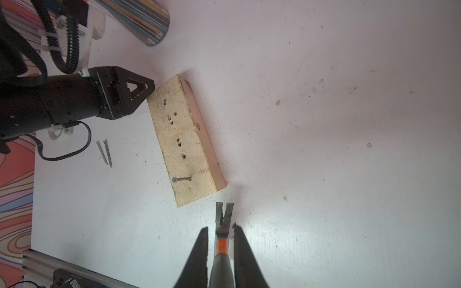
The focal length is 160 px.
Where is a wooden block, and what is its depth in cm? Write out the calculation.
Position in the image: (186, 147)
Edges: (162, 85), (202, 197)
Apparent span = sqrt((202 - 162)**2 + (197 - 85)**2) = 119 px
True span ~ 19.9 cm
Distance = focal length * true span / apparent span = 160 * 19.9 / 119 = 26.8 cm
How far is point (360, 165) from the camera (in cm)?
20.9
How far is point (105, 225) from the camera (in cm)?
39.2
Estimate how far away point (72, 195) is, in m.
0.455
